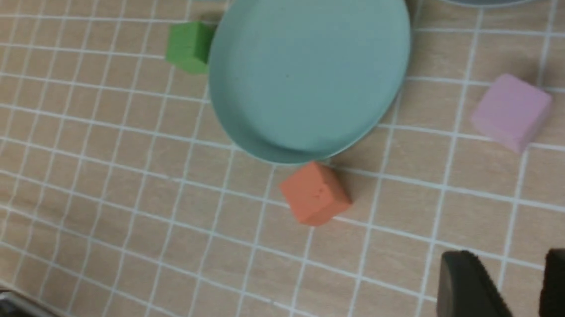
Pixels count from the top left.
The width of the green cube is 4.1 cm.
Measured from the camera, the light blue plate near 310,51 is 39.7 cm away.
